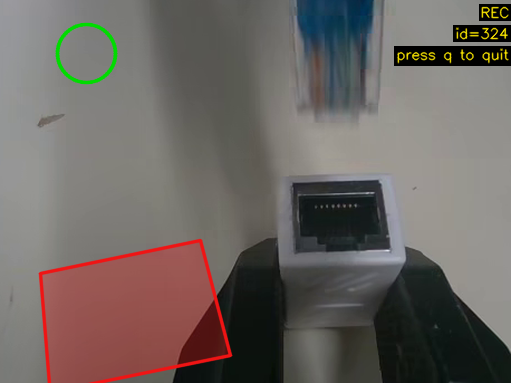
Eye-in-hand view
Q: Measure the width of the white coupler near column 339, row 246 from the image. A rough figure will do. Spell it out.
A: Twenty-one millimetres
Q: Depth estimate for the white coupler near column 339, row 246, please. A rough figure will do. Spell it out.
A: Seventy-five millimetres
